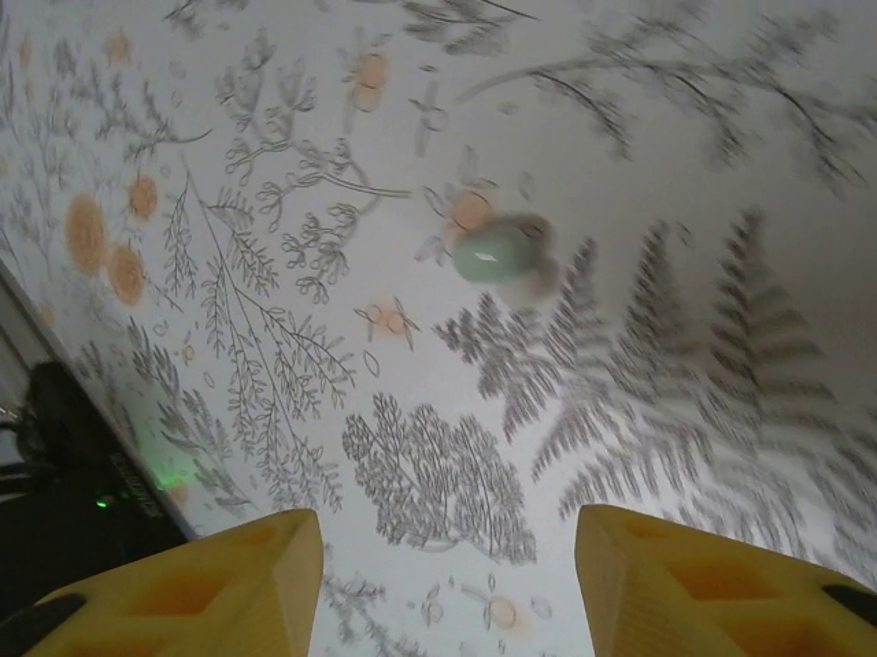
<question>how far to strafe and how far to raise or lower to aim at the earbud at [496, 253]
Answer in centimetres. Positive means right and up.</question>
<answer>1.4, 2.8</answer>
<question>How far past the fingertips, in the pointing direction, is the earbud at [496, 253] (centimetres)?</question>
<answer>7.2</answer>
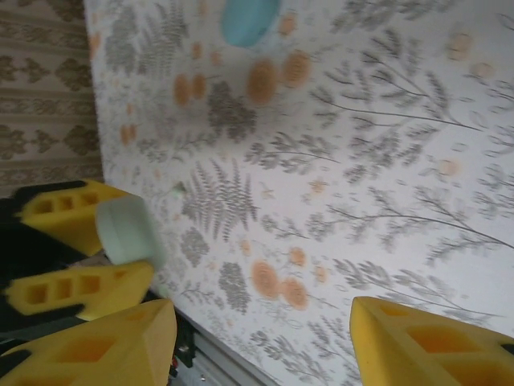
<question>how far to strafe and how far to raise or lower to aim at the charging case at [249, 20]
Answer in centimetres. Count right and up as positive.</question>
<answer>-0.8, 9.1</answer>
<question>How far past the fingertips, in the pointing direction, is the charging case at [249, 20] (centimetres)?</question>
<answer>22.1</answer>
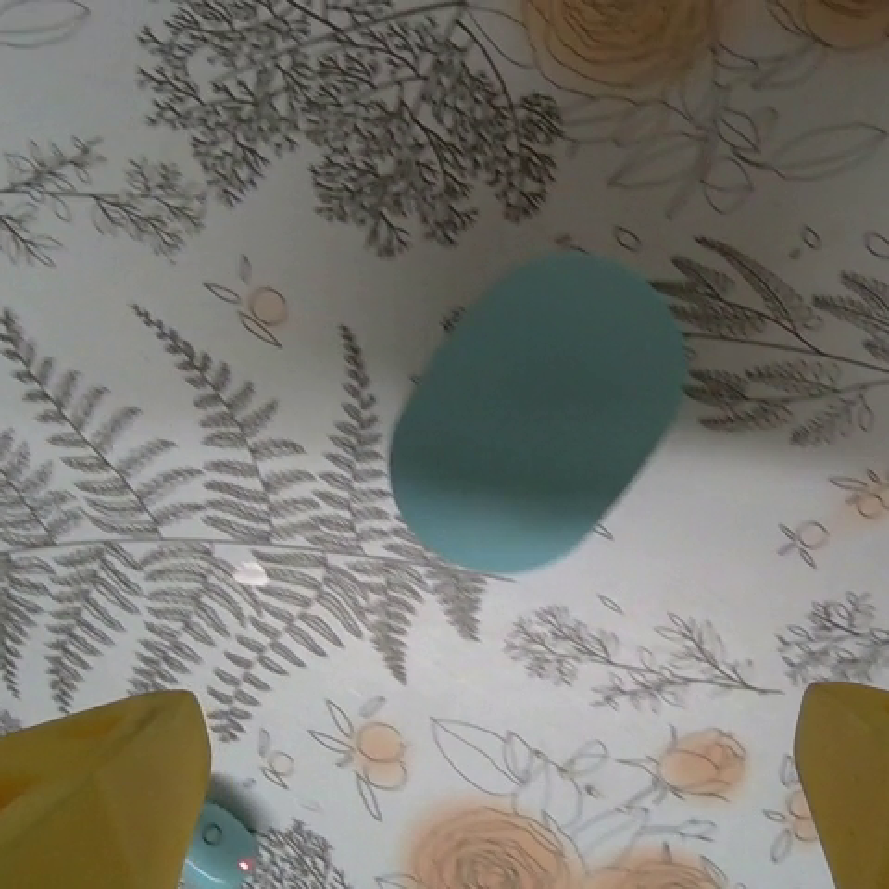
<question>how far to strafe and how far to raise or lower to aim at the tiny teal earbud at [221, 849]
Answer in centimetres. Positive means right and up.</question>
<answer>-6.3, -8.0</answer>
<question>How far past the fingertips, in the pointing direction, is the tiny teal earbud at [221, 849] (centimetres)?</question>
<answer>3.9</answer>
